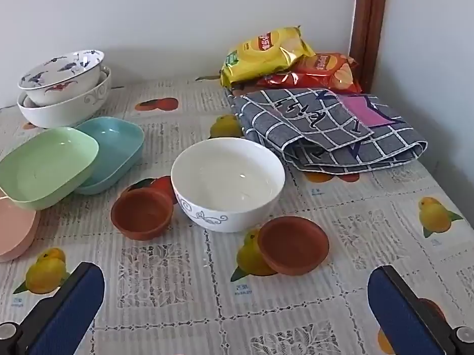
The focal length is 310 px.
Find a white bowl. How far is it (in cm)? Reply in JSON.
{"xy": [226, 181], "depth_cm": 39.0}
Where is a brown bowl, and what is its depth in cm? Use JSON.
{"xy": [293, 244], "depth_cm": 31.6}
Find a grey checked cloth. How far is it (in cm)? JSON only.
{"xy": [321, 131], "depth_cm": 45.5}
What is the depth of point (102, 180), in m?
0.399
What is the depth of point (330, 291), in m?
0.290
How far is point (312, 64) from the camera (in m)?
0.579
